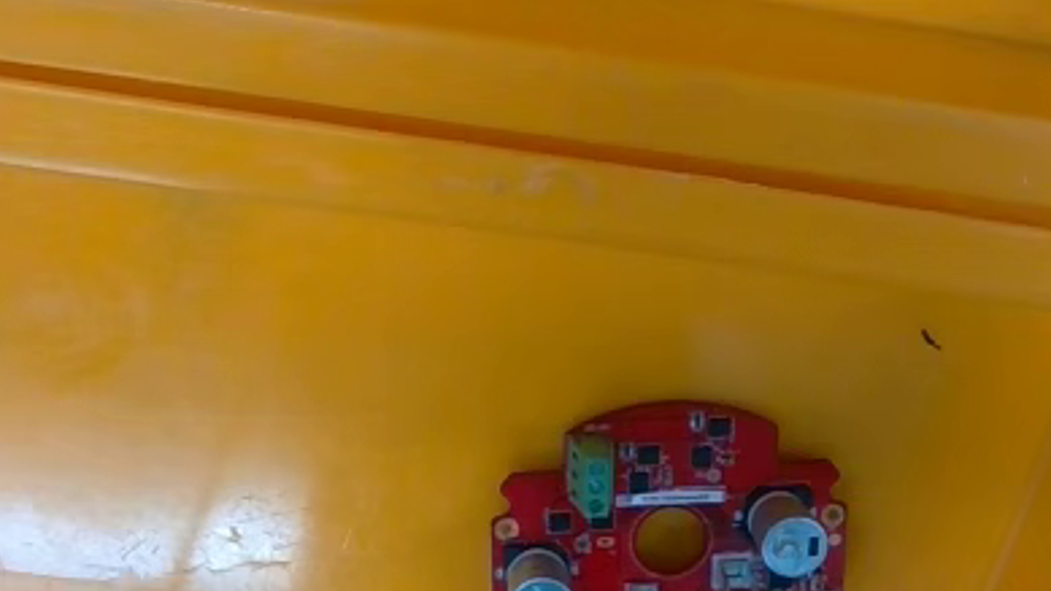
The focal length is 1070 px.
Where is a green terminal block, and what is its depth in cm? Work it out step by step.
Location: (590, 476)
Edge pixels: (590, 433), (590, 519)
Apparent span = 519 - 433 = 86 px
Real span ~ 2.1 cm
Distance = focal length * real span / apparent span = 1070 * 2.1 / 86 = 26.1 cm
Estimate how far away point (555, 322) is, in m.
0.258
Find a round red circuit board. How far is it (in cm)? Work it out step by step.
Location: (655, 554)
Edge pixels: (493, 565), (844, 565)
Apparent span = 844 - 493 = 351 px
Real span ~ 9.1 cm
Distance = focal length * real span / apparent span = 1070 * 9.1 / 351 = 27.7 cm
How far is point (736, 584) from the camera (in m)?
0.273
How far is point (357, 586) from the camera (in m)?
0.283
